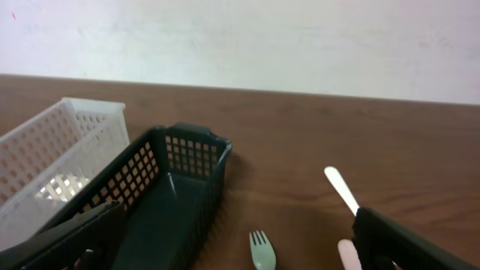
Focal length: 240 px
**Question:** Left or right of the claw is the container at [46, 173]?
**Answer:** Confirmed: left.

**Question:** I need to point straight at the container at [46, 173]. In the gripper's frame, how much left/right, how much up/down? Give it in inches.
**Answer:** Aligning the claw with the container at [46, 173] in the end effector's frame takes 8.4 in to the left and 3.1 in down.

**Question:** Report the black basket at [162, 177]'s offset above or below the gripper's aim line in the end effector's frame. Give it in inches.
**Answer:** You'd move 5.7 in down.

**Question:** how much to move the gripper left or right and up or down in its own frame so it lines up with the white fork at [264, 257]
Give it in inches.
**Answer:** Go 1.2 in to the right and 6.7 in down.

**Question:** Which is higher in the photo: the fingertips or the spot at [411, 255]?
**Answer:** In the photo, the fingertips appear higher than the spot at [411, 255].

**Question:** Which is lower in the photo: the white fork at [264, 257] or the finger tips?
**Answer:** The white fork at [264, 257] is lower in the photo.

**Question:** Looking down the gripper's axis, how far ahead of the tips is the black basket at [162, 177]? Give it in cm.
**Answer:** About 23.9 cm along the axis.

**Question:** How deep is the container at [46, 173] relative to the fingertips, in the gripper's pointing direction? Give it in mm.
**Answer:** Approximately 150 mm.

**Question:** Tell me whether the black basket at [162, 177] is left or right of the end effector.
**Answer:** Should be left.

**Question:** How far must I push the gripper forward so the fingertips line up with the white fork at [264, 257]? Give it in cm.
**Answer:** 12.1 cm in the pointing direction.

